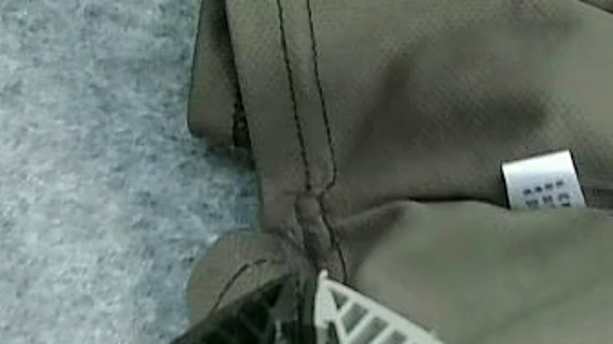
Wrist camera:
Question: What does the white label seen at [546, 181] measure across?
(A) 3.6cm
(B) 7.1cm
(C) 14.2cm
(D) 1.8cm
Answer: D

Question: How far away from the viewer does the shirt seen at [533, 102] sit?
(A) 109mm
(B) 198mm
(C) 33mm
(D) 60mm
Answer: B

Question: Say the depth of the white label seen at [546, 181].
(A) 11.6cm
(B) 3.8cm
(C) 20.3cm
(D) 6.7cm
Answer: C

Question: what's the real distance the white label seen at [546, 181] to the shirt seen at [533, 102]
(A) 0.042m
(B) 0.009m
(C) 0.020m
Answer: C

